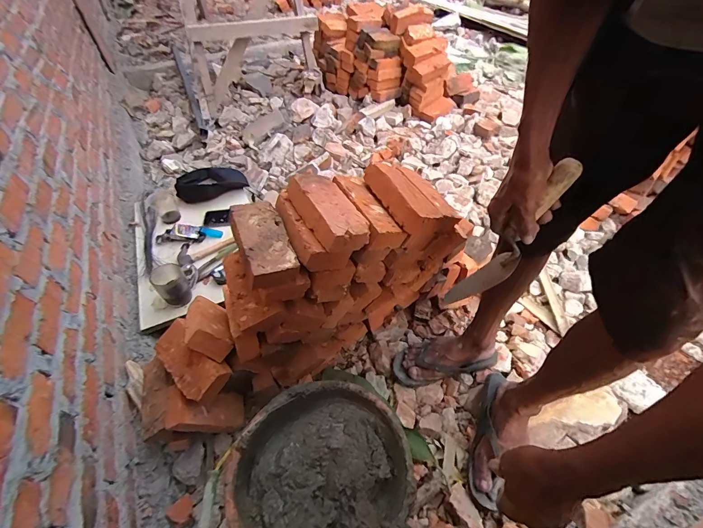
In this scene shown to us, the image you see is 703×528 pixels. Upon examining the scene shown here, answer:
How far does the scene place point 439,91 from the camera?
1.577m

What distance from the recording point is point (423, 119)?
5.235 feet

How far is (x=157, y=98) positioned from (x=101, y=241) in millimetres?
1136

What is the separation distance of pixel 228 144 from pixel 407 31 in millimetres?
913

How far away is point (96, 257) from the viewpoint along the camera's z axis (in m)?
0.825

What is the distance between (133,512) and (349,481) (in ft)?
1.284

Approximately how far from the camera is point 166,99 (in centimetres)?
166.2

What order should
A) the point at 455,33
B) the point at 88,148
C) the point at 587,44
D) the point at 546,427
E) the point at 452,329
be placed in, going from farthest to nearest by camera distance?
the point at 455,33, the point at 88,148, the point at 452,329, the point at 546,427, the point at 587,44

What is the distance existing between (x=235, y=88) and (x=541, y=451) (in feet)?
6.268

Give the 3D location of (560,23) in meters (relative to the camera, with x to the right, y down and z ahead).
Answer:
(0.228, -0.261, 0.372)

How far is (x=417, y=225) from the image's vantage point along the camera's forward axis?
579 millimetres

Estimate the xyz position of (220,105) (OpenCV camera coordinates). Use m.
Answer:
(-0.628, -0.760, 1.641)

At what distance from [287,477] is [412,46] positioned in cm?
162.7

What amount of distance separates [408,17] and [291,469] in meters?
1.674

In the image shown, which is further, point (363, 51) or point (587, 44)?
point (363, 51)

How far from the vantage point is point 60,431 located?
19.41 inches

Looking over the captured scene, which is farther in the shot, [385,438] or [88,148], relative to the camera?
[88,148]

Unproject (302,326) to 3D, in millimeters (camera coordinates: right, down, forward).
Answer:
(-93, 117, 640)

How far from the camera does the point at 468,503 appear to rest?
0.644 meters

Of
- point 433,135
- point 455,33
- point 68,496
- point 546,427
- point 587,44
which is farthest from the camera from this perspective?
point 455,33

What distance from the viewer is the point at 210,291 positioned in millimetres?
897

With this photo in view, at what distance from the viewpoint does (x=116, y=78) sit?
1549 mm
